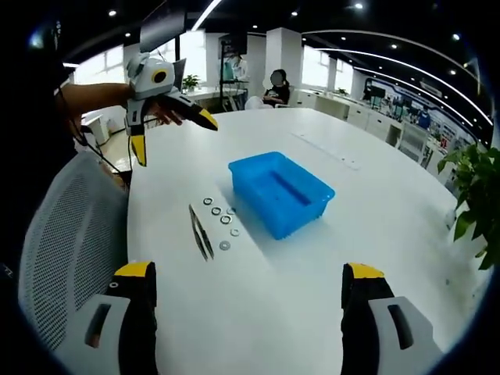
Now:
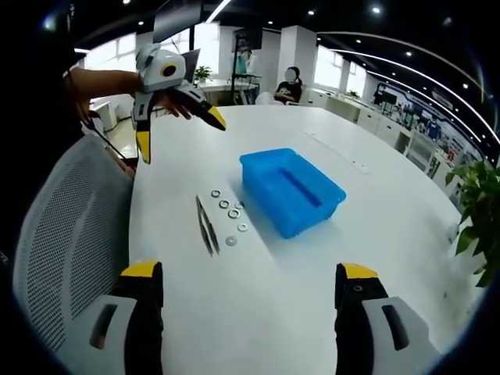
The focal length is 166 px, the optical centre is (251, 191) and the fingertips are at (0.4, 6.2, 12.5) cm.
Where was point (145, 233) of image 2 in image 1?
[143, 245]
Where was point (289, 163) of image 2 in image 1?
[278, 166]
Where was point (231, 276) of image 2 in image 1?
[226, 279]
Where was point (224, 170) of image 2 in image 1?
[215, 178]
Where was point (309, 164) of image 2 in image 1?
[297, 166]
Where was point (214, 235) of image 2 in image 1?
[208, 241]
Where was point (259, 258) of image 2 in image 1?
[253, 261]
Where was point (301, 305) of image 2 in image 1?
[298, 303]
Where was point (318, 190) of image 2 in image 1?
[307, 190]
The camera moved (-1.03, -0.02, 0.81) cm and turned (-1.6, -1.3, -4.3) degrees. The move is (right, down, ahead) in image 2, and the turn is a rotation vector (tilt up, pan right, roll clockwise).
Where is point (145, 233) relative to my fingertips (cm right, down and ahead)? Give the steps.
Same point in image 1: (143, 245)
Lens distortion: too large to triangulate
Estimated depth ≈ 21.5 cm
Right of the camera ≈ -16.6 cm
Down from the camera ≈ 6.5 cm
Offset = (right, down, depth) - fingertips = (-16.6, 6.5, 21.5) - (0.4, 6.2, 12.5) = (-17.0, 0.3, 9.0) cm
Between the fingers? no
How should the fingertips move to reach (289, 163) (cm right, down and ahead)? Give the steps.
Same point in image 1: (278, 166)
Lens distortion: small
Corrected for the turn = (278, 166) rotated by (1.6, 1.3, 4.3) degrees = (284, 163)
Shift in x = 284 - 289 = -5 px, too small to triangulate
Estimated depth ≈ 35.0 cm
Right of the camera ≈ 8.1 cm
Down from the camera ≈ -6.1 cm
Offset = (right, down, depth) - fingertips = (8.1, -6.1, 35.0) - (0.4, 6.2, 12.5) = (7.7, -12.3, 22.5) cm
Between the fingers? no
